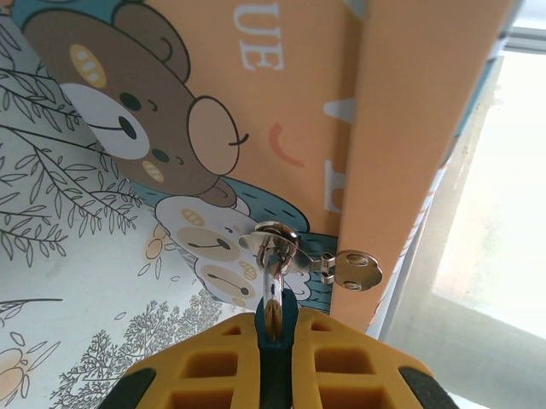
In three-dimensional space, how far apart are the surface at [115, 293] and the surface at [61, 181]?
Roughly 5.2 cm.
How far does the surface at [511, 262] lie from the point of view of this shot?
Roughly 66.7 cm.
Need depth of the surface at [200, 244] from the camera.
Roughly 11.0 cm.
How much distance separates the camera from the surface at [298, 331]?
Roughly 7.7 cm.
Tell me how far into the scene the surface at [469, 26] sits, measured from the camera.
Roughly 3.4 cm.
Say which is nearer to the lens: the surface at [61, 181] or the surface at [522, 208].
The surface at [61, 181].
